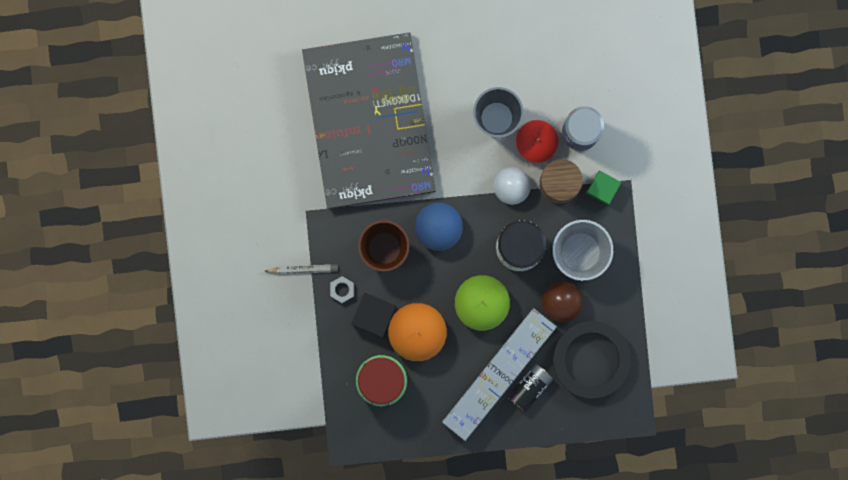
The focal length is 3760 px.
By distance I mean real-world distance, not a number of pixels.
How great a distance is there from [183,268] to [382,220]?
0.989ft

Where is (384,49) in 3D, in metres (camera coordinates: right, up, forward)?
(-0.055, 0.265, 5.225)

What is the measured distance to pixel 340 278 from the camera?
5227 millimetres

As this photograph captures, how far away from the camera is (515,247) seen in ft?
16.809

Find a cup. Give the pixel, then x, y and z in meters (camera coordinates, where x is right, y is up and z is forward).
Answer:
(383,245), at (-0.057, -0.008, 5.242)

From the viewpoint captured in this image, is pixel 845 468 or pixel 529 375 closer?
pixel 529 375

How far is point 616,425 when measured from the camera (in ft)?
17.177

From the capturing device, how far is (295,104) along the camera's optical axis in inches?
206.88

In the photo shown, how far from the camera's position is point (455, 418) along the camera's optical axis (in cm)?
519.0

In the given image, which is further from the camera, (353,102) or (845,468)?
(845,468)

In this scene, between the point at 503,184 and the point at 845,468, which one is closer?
the point at 503,184

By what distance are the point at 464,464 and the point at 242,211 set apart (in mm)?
920

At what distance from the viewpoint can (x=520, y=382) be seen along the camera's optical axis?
5215 millimetres

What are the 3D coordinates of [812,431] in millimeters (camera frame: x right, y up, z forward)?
(622, -307, 6016)

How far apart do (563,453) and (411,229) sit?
2.888 feet

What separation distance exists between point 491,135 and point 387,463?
1.019 meters

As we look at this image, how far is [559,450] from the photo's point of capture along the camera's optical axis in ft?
19.733

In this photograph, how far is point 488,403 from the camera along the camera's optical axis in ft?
17.031
